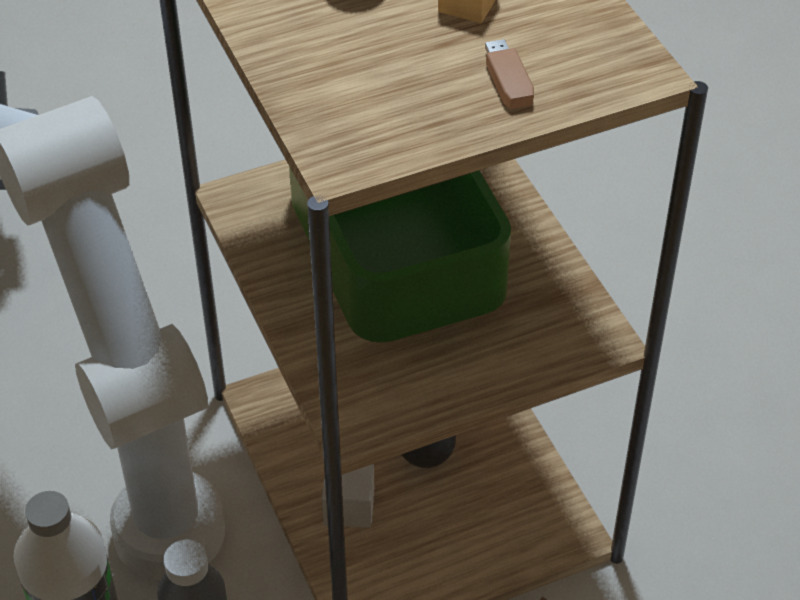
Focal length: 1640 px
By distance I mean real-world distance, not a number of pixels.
What distance separates the point at (154, 467) from the point at (523, 566)? No need to be exact.
=> About 1 foot.
Which is the more distant of the USB stick at (509, 75) and the bottle at (61, 553)?
=> The bottle.
Distance, the bottle at (61, 553) to the point at (481, 557)? No need to be exact.
=> About 1 foot.
Find the real distance, not the image one, between the USB stick at (509, 75) and the point at (107, 94). No need to be exact.
=> About 3 feet.
Measured from the camera, is the point at (107, 94) farther than the point at (481, 557)?
=> Yep.
I'm wondering how far the point at (532, 478) is from the point at (362, 360). No need to be exact.
=> About 1 foot.
what is distance of the point at (433, 150) to the camera
No need to be exact.
=> About 3 feet.
